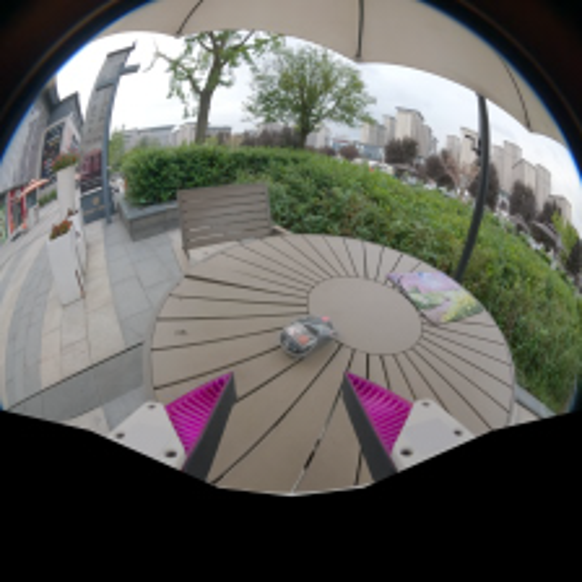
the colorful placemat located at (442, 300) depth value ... 19.7 in
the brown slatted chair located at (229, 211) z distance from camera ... 42.9 in
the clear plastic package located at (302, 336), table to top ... 0.9 in
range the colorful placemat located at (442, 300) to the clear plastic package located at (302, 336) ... 16.4 in
